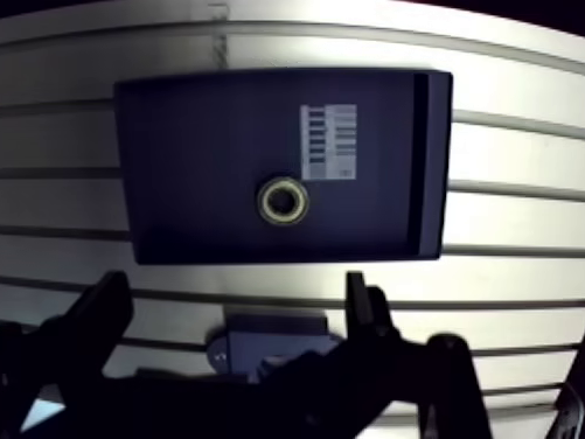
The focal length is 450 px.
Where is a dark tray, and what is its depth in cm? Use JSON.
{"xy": [334, 133], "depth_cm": 28.6}
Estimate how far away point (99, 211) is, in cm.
30.9
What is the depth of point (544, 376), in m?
0.382
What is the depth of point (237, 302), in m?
0.343
